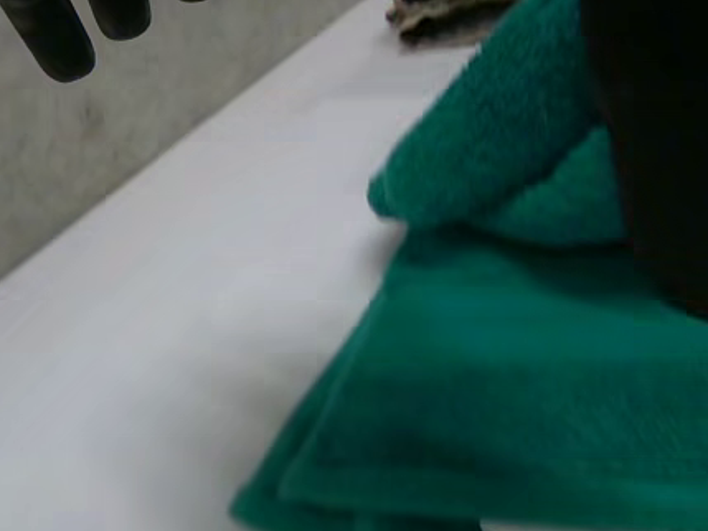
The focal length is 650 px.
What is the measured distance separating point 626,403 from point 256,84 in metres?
0.605

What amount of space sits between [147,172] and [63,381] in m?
0.306

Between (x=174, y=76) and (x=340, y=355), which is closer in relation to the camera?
(x=340, y=355)

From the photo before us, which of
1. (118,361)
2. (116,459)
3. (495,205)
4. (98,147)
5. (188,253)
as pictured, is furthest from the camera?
(98,147)

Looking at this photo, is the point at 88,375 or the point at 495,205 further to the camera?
the point at 88,375

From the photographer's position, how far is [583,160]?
0.222 metres

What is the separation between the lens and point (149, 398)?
0.318m

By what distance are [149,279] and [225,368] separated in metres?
0.141

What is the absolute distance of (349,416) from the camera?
9.29 inches

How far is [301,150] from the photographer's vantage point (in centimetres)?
48.8

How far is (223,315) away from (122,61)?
1.254 feet

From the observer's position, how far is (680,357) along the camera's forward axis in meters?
0.193

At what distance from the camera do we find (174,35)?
649 millimetres

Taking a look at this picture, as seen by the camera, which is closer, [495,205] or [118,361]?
[495,205]

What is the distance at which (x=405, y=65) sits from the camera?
1.775 ft

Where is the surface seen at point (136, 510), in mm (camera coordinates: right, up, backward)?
(-88, -99, -263)

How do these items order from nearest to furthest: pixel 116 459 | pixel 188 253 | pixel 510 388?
pixel 510 388, pixel 116 459, pixel 188 253

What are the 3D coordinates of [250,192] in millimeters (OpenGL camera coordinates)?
(-76, 54, -468)

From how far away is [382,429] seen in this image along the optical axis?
0.224 metres

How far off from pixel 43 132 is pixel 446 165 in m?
0.456

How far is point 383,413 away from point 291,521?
48 millimetres

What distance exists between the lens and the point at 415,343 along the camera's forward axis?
0.818 feet

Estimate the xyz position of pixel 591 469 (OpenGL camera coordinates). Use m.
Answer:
(0.064, -0.055, -0.181)
